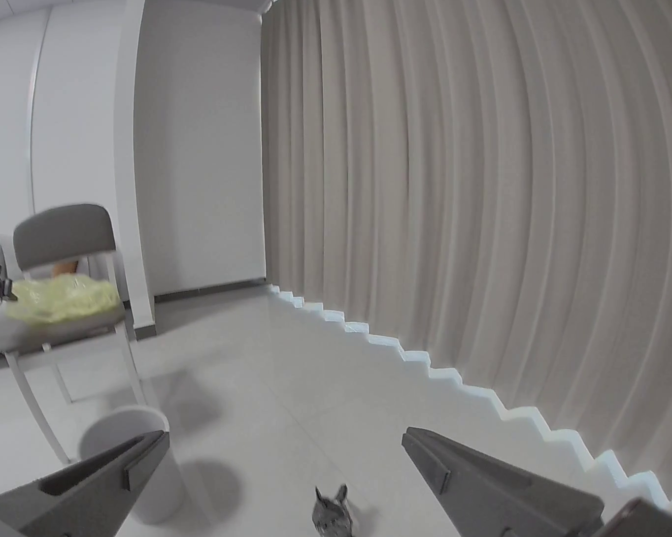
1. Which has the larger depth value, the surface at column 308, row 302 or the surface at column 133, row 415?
The surface at column 308, row 302.
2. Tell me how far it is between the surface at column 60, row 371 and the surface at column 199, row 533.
1.235m.
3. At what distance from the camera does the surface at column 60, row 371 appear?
0.780m.
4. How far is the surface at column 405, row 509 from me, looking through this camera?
0.479m.
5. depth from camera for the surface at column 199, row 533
0.338m.
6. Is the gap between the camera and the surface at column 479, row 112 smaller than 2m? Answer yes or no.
Yes.
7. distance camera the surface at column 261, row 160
2.363m.
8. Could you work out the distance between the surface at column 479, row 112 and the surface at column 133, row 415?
1.555m.
